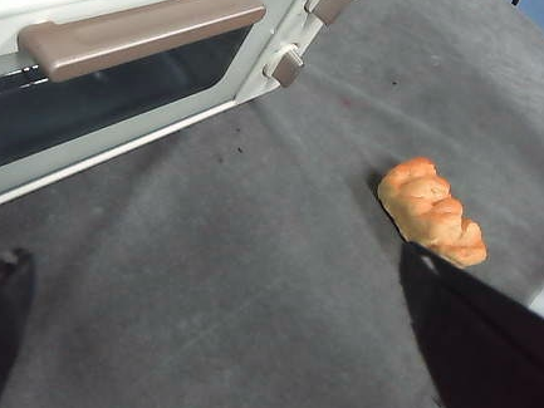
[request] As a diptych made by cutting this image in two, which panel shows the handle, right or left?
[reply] left
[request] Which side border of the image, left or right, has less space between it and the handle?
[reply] left
